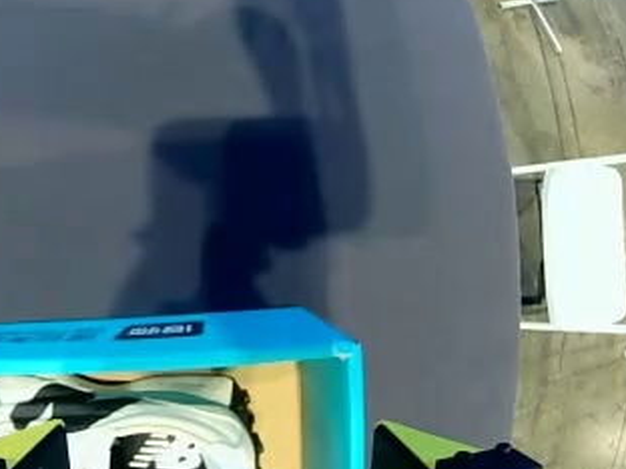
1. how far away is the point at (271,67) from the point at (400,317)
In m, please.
0.249 meters
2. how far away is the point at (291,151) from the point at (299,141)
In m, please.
0.012 meters
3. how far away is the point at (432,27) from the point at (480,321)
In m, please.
0.301 meters
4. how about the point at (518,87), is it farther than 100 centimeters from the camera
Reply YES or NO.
YES
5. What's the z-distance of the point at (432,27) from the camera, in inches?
15.8 inches
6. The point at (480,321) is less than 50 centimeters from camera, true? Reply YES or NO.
YES
